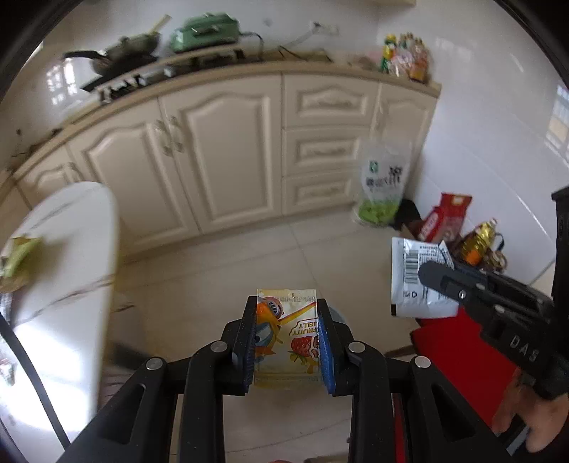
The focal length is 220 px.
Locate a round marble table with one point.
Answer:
(67,256)

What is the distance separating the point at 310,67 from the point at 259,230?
0.79m

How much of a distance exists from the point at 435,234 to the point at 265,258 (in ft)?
2.66

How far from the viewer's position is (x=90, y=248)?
0.20m

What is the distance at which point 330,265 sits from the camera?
3.316 ft

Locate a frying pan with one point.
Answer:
[120, 53]

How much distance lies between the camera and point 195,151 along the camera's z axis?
0.70 meters

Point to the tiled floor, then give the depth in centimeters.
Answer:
(221, 270), 98.0 centimeters

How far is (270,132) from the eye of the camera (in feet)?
2.44

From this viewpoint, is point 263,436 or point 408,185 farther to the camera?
point 408,185

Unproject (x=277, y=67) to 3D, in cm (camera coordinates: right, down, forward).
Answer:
(-1.8, -59.6, 54.9)

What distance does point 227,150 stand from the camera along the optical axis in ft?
2.46

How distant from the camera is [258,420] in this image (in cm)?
60.5

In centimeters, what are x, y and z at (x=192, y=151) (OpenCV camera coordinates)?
(-32.3, -35.6, 70.1)

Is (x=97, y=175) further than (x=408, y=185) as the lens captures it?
No

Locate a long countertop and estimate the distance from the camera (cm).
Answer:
(320, 66), 57.4 cm

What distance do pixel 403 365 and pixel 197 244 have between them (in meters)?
1.11

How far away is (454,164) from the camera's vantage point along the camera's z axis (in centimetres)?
79.9

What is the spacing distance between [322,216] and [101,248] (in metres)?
1.10

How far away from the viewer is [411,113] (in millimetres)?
802

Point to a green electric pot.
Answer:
[204,30]

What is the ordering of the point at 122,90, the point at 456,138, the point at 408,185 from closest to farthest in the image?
the point at 122,90
the point at 456,138
the point at 408,185
